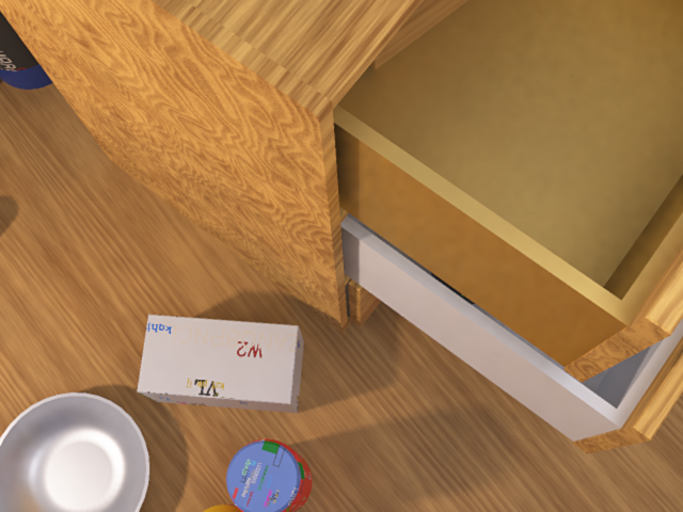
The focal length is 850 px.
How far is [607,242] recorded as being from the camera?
0.490m

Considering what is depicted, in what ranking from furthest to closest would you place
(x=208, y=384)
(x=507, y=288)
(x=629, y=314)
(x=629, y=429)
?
1. (x=208, y=384)
2. (x=629, y=429)
3. (x=507, y=288)
4. (x=629, y=314)

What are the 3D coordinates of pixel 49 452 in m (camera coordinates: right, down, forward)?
(-0.266, 0.180, 0.774)

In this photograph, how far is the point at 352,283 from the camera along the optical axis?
660 millimetres

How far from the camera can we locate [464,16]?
1.747 feet

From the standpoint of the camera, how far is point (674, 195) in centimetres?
45.6

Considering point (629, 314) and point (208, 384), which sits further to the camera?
point (208, 384)

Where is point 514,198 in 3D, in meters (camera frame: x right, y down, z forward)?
(0.102, -0.034, 0.498)

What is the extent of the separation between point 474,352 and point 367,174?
212mm

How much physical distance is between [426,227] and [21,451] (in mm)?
508

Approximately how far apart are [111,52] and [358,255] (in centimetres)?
20.4

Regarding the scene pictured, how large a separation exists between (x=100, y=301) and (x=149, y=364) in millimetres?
128

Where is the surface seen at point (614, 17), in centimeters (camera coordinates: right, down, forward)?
(17.0, -14.9, 53.0)

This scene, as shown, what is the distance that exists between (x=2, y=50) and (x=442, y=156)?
503mm

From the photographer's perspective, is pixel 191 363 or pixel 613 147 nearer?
pixel 613 147

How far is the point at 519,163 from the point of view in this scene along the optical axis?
0.504 metres

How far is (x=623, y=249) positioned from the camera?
1.603 feet

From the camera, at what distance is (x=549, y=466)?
30.15 inches

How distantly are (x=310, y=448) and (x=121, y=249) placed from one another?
10.53 inches

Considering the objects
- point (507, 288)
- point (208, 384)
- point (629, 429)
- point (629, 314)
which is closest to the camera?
point (629, 314)

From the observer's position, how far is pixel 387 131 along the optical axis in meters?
0.512

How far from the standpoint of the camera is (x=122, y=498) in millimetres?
758
